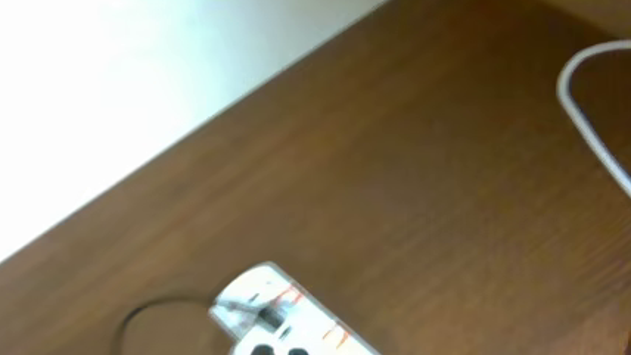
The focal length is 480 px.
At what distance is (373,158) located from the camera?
0.524 metres

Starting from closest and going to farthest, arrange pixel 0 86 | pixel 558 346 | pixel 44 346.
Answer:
pixel 558 346, pixel 0 86, pixel 44 346

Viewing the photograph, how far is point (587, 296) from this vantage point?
1.305 feet

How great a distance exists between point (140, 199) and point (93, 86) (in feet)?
0.508

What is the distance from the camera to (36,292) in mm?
524

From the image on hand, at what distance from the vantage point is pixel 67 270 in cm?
53.2

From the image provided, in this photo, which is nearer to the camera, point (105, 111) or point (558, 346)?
point (558, 346)

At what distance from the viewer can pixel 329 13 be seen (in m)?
0.584

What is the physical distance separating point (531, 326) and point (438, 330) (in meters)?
0.073

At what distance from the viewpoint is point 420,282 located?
43.4cm

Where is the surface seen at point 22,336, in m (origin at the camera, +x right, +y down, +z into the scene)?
(-0.320, 0.174, 0.495)

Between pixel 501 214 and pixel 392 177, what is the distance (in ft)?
0.364

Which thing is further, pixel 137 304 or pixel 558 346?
pixel 137 304

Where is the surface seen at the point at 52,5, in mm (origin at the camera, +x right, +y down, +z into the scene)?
(-228, -149, 403)

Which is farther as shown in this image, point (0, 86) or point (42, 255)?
point (42, 255)

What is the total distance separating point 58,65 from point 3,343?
12.21 inches

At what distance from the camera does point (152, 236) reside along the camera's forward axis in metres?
0.532

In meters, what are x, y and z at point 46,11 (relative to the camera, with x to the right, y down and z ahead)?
(-0.233, -0.144, 0.403)

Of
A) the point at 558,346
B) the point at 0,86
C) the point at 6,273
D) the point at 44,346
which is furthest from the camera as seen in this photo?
the point at 6,273

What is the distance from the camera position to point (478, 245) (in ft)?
1.455

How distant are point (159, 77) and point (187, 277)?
21.5 centimetres

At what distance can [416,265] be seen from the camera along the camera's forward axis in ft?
1.459

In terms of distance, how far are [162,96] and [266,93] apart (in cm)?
14.4
